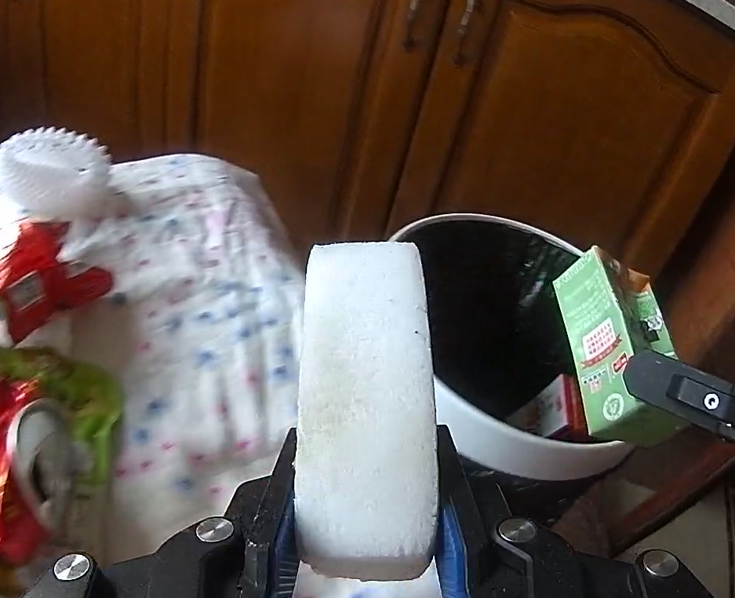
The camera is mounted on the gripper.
Could you work out the distance between the point at (x=15, y=290) and the point at (x=70, y=338) in cm? Answer: about 4.3cm
I want the one farther from the camera, the point at (x=715, y=164) or the point at (x=70, y=338). Answer: the point at (x=715, y=164)
Which object, the point at (x=15, y=290) or the point at (x=413, y=235), has more distance to the camera? Answer: the point at (x=413, y=235)
